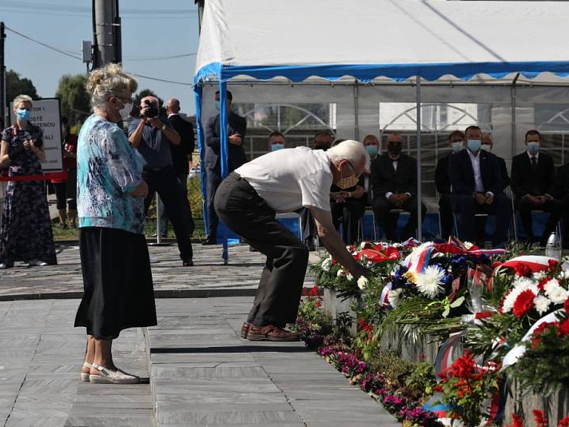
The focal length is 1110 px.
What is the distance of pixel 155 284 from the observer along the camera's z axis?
459 inches

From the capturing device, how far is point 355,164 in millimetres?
7200

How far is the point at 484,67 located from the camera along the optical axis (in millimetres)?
13149

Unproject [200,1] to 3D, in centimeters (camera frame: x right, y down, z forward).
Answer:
(-175, -441, 2314)

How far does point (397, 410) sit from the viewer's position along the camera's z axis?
204 inches

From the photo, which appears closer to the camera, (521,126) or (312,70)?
(312,70)

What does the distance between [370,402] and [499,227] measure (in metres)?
10.0

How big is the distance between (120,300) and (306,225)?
29.2 feet

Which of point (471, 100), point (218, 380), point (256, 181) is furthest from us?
point (471, 100)

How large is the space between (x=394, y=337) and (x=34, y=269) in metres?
7.77

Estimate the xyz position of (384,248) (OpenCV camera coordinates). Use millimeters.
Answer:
(748, 259, 8284)

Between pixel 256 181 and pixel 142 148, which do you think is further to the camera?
pixel 142 148

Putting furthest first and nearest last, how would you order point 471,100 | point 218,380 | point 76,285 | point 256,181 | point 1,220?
point 471,100
point 1,220
point 76,285
point 256,181
point 218,380

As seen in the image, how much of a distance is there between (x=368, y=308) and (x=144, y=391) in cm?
149

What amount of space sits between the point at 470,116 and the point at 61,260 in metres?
6.63

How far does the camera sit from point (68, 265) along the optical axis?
1384 centimetres

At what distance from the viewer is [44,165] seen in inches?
627

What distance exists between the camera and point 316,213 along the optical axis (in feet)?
23.6

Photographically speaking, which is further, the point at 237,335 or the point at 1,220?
the point at 1,220

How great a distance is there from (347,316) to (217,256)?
748 centimetres

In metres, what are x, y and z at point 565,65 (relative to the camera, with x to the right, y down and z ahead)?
(3.35, -1.76, 13.24)

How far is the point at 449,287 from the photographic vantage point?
628cm

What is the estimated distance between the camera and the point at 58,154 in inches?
637
